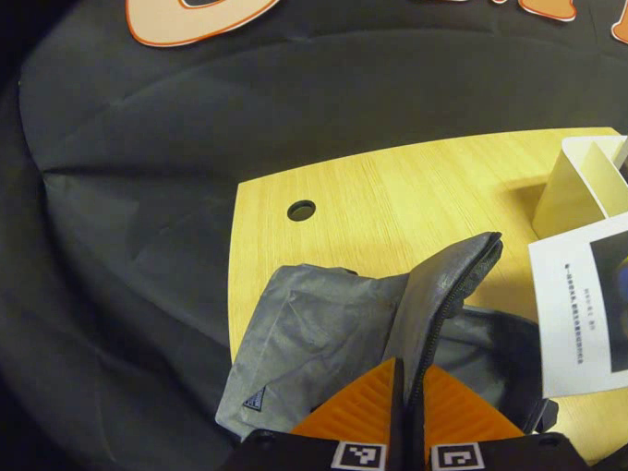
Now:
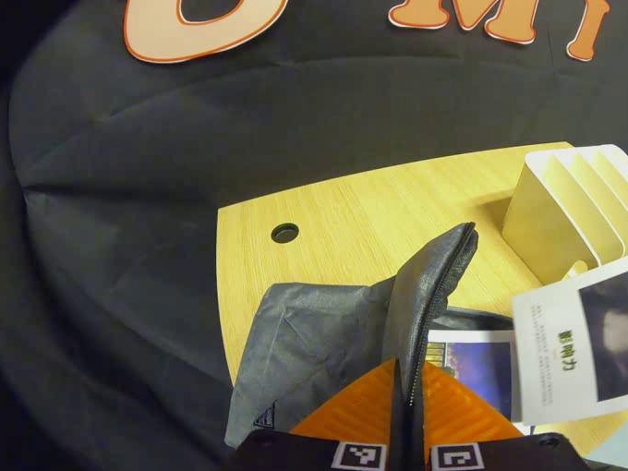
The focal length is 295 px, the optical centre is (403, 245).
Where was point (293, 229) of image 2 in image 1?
[310, 207]
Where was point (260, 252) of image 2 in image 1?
[275, 229]
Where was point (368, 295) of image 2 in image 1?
[375, 288]
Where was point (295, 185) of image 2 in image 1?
[317, 160]
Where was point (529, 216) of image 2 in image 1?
[562, 207]
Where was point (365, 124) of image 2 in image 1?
[390, 99]
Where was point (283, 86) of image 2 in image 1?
[299, 61]
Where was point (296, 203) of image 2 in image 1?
[317, 180]
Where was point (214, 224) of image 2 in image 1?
[233, 199]
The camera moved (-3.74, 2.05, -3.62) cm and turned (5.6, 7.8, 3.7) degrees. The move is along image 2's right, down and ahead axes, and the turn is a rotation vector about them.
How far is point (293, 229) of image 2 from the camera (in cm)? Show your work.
Same point in image 1: (310, 207)
Lens distortion: too large to triangulate
Estimated depth: about 57.6 cm
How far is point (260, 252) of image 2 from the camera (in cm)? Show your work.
Same point in image 1: (275, 229)
Lens distortion: too large to triangulate
Estimated depth: about 52.9 cm
